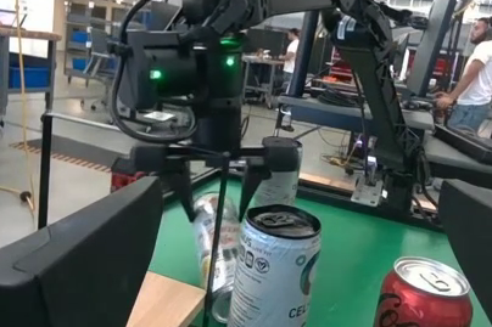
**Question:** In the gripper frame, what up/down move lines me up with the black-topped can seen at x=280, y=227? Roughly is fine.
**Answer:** down by 10 centimeters

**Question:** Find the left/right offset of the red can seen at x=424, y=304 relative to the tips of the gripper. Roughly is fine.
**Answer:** right by 10 centimeters

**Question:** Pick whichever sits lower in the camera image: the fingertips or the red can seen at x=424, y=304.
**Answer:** the red can seen at x=424, y=304

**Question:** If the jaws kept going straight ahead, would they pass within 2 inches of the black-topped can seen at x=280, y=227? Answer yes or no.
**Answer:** no

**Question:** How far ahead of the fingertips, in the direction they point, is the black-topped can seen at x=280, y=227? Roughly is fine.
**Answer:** 13 centimeters

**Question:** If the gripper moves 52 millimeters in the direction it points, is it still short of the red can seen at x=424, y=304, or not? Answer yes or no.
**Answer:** yes

